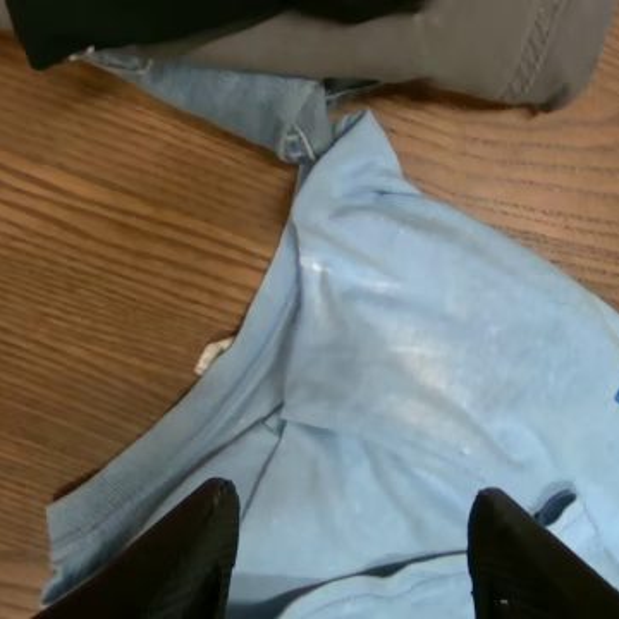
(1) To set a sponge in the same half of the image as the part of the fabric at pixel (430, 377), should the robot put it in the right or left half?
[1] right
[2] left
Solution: 1
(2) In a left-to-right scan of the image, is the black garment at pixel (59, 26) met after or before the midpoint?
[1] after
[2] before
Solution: 2
